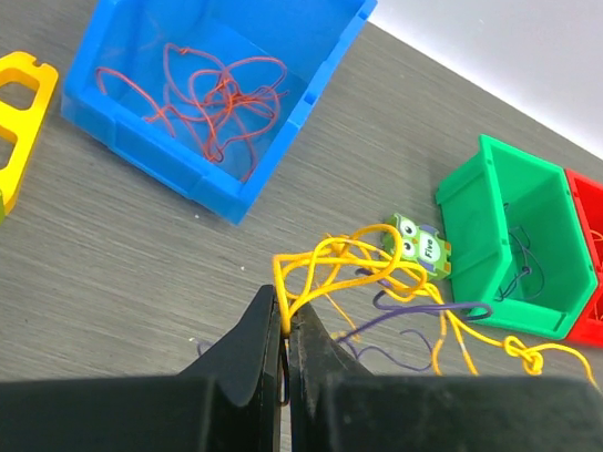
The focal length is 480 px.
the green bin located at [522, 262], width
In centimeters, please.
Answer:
13.4 cm
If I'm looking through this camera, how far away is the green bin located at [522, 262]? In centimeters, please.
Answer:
52.5 cm
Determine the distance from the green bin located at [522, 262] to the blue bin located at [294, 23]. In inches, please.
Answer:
13.7 in
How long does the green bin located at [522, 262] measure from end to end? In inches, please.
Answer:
7.5 in
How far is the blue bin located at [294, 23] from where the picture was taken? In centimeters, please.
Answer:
46.5 cm
